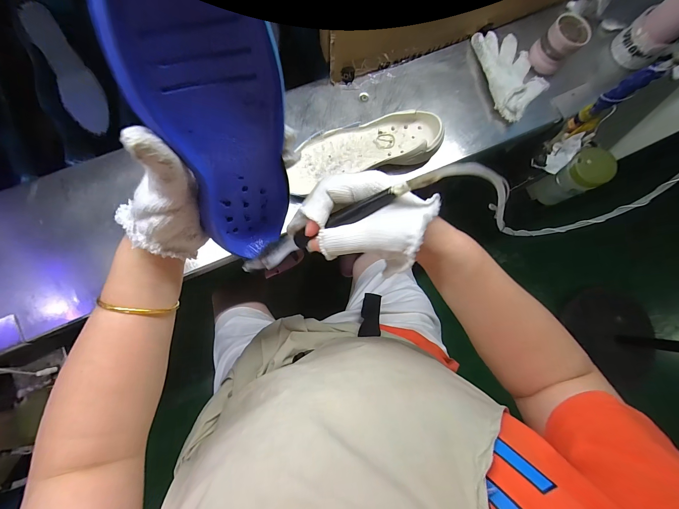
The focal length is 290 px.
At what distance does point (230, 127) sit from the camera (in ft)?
0.686

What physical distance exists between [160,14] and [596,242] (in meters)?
1.651

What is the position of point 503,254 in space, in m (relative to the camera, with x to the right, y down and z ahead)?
(0.724, -0.001, 1.292)

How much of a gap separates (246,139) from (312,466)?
0.222 m

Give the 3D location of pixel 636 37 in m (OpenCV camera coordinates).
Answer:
(0.548, -0.402, 0.539)

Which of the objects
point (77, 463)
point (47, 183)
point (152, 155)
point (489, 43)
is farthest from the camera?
point (489, 43)

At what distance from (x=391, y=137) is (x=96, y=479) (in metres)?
0.535

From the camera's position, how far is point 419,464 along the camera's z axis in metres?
0.169

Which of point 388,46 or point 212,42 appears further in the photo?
point 388,46

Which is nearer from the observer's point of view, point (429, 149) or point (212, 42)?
point (212, 42)

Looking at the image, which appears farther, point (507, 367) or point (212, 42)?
point (507, 367)

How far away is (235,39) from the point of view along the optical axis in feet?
0.579

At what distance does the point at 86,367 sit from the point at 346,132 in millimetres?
450

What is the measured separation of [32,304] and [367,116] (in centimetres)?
62.1

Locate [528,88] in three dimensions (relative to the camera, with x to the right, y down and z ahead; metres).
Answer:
(0.347, -0.305, 0.535)

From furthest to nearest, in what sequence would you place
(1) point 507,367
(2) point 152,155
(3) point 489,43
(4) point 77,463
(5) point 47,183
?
(3) point 489,43
(5) point 47,183
(1) point 507,367
(4) point 77,463
(2) point 152,155

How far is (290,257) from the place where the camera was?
116.4 cm

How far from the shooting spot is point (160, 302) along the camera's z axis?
26.2 centimetres

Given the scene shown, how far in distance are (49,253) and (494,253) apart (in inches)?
54.00

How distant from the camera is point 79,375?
230 mm

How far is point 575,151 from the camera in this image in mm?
594

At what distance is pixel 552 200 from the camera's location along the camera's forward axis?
2.265ft

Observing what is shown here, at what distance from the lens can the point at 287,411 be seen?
210 millimetres
